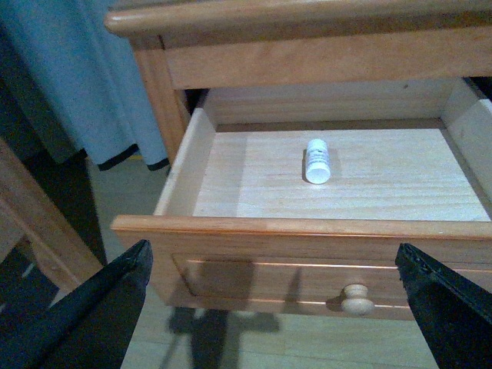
To slide the knob near 356,304 to the horizontal centre of the photo, which way should it move, right or left?

left

If the robot shifts sideways to the camera's right, does it go away from or toward the knob near 356,304?

toward

